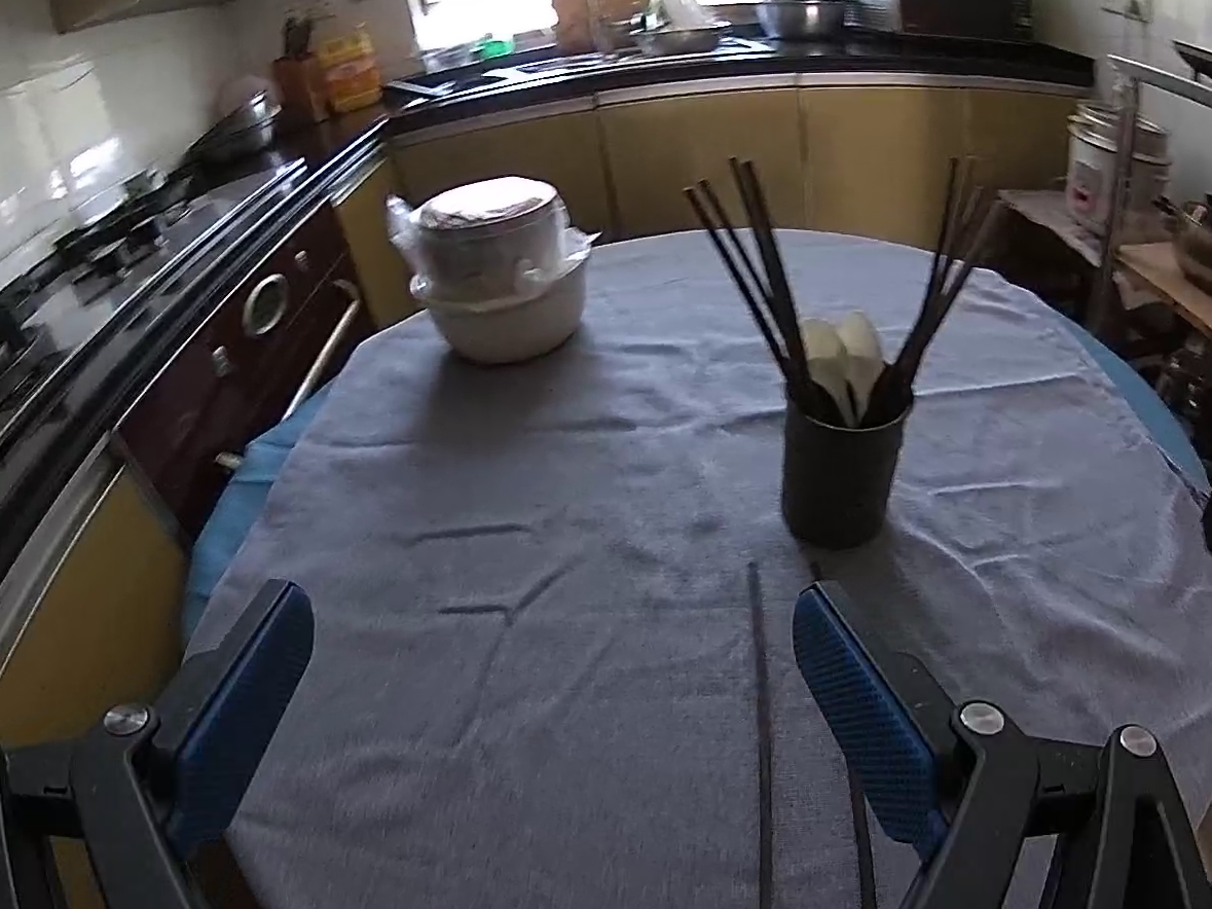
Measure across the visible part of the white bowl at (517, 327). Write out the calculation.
True span ≈ 14.4 cm
Opposite edges: (445, 339), (585, 297)
Span in the image = √((585 - 445)² + (339 - 297)²) = 146 px
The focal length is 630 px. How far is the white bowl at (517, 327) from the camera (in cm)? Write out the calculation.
Depth = focal length × true span / span in the image = 630 × 14.4 / 146 = 62.1 cm
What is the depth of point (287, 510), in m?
0.508
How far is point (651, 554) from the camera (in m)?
0.407
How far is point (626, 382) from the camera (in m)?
0.567
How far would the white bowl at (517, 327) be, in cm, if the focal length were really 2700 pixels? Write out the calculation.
Depth = focal length × true span / span in the image = 2700 × 14.4 / 146 = 266.3 cm
